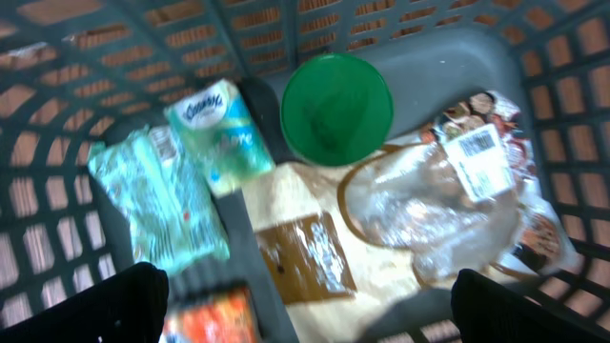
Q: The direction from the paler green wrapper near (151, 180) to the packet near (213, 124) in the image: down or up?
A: Up
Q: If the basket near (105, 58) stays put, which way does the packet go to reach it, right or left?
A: Left
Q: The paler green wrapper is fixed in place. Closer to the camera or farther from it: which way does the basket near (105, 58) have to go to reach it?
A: Farther
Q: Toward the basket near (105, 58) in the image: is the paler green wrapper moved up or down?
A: Up
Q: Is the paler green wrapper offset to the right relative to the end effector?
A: No
